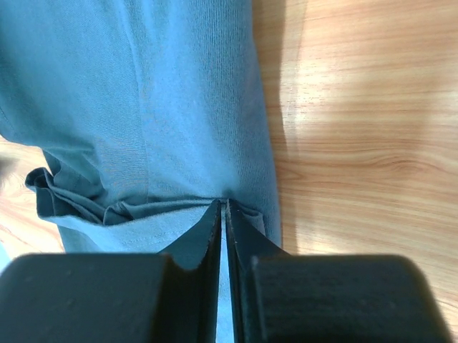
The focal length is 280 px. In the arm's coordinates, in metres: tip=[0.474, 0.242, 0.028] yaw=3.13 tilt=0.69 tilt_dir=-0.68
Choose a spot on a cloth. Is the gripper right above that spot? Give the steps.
Cloth: pixel (137, 94)
Going straight down, the gripper lands at: (229, 203)
Offset right in the image ≈ -0.059 m
Offset up in the image ≈ 0.053 m
Image right, in the arm's axes = (cos(yaw), sin(yaw)) = (cos(3.13), sin(3.13)) = (-1.000, 0.012)
Image up, in the arm's axes = (-sin(yaw), cos(yaw)) = (-0.012, -1.000)
Move = offset right × image right + offset up × image up = -0.059 × (-1.000, 0.012) + 0.053 × (-0.012, -1.000) = (0.058, -0.054) m
Goal = tip + move = (0.474, 0.242) + (0.058, -0.054) = (0.532, 0.188) m
Distance to move = √(0.058² + (-0.054)²) = 0.079 m
Lined up (within 0.02 m)? 0.079 ≥ 0.02, so no
